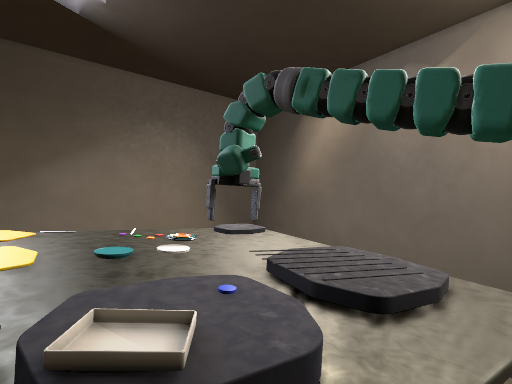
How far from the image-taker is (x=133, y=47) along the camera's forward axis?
8.874ft

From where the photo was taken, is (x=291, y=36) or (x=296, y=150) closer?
(x=291, y=36)

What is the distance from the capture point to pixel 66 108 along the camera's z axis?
297.2cm

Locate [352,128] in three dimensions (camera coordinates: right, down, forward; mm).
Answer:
(981, -646, 2815)

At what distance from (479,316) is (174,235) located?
4.761 feet

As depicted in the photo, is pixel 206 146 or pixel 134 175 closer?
pixel 134 175

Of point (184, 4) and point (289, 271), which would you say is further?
point (184, 4)

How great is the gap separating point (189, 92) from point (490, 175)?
3.303 m

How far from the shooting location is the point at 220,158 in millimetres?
622

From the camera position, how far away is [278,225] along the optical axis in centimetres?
376.0

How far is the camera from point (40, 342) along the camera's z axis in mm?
416

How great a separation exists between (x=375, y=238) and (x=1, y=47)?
4000mm

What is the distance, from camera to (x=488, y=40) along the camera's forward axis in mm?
1901

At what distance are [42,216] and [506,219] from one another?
3.996 m

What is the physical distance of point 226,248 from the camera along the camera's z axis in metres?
1.490

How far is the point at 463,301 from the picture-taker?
0.894m

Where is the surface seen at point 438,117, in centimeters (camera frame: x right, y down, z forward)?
(26.6, -10.9, 40.4)

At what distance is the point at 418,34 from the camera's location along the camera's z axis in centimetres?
222.3

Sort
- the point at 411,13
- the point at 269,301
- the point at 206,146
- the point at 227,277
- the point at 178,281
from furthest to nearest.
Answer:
1. the point at 206,146
2. the point at 411,13
3. the point at 227,277
4. the point at 178,281
5. the point at 269,301

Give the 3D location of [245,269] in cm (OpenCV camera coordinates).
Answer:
(-4.2, 31.2, 111.3)

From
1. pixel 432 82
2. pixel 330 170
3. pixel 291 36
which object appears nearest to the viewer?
pixel 432 82

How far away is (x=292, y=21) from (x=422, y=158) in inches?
58.84

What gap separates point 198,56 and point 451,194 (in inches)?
101.47
